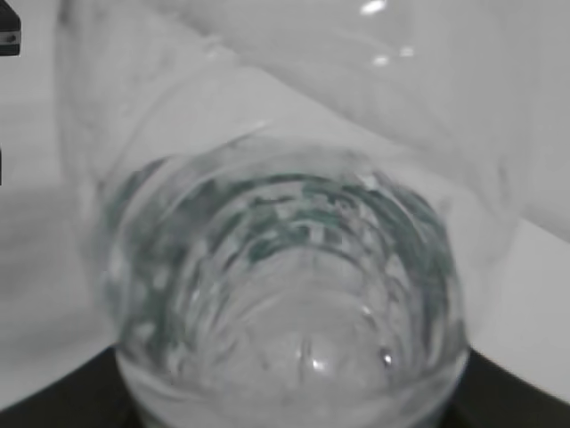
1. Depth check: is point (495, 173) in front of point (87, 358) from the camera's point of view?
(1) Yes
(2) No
(2) No
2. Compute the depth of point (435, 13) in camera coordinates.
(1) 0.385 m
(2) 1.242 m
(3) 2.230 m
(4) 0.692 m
(1) 0.385 m
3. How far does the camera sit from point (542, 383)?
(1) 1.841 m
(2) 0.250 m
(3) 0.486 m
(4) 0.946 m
(2) 0.250 m
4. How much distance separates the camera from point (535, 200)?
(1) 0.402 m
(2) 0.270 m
(1) 0.402 m
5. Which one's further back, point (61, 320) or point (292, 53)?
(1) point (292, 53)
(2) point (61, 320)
(1) point (292, 53)
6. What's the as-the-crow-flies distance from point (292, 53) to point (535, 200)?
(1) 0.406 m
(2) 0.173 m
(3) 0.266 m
(3) 0.266 m
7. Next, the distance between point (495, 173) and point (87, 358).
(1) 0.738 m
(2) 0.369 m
(2) 0.369 m
